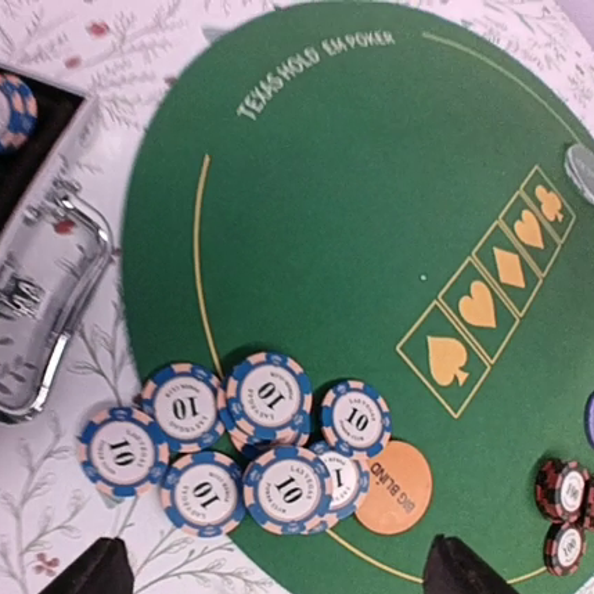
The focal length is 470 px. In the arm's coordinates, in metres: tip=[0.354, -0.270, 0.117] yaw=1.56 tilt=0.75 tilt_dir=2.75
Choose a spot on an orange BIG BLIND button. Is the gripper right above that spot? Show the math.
Orange BIG BLIND button: pixel (399, 497)
Going straight down, the gripper lands at: (196, 500)
Error right in the image ≈ 0.103 m
Error up in the image ≈ -0.004 m
Image right, in the arm's axes = (cos(yaw), sin(yaw)) = (cos(1.56), sin(1.56)) = (0.011, 1.000)
Image up, in the arm's axes = (-sin(yaw), cos(yaw)) = (-1.000, 0.011)
Move = error right × image right + error up × image up = 0.103 × (0.011, 1.000) + (-0.004) × (-1.000, 0.011) = (0.005, 0.103) m
Goal = tip + move = (0.354, -0.270) + (0.005, 0.103) = (0.359, -0.167) m
Length of the move = √(0.005² + 0.103²) = 0.103 m
Lined up (within 0.02 m)? 0.103 ≥ 0.02, so no
